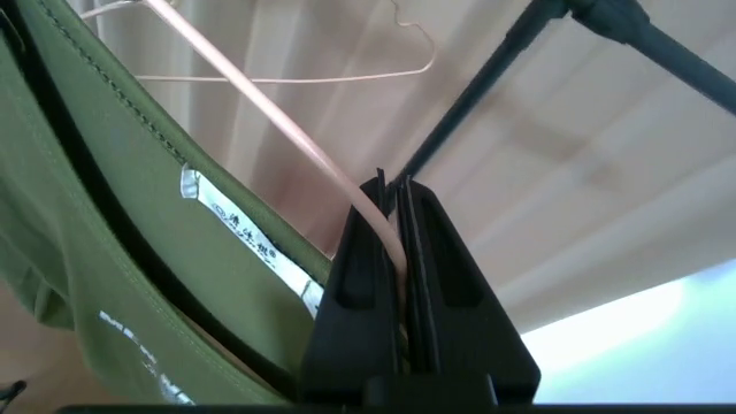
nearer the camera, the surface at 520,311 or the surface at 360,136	surface at 360,136
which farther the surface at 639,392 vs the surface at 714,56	surface at 639,392
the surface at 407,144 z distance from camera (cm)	72
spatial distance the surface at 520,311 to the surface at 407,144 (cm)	66
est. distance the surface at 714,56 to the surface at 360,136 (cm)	53
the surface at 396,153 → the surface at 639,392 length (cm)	79
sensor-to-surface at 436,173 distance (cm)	76
